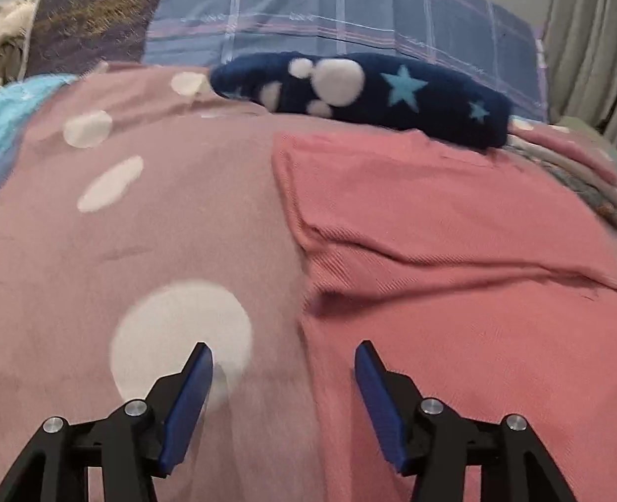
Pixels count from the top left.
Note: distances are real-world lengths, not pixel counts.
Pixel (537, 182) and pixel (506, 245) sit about 22 centimeters from each other.
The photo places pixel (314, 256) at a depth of 15 centimeters.
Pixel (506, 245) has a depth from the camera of 19 centimeters.
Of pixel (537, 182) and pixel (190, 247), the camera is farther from pixel (537, 182).
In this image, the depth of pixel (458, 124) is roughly 30 centimeters.
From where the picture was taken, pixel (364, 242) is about 16 centimeters away.
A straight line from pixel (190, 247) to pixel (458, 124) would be 31 centimeters long.
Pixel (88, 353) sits 11 centimeters from the camera.
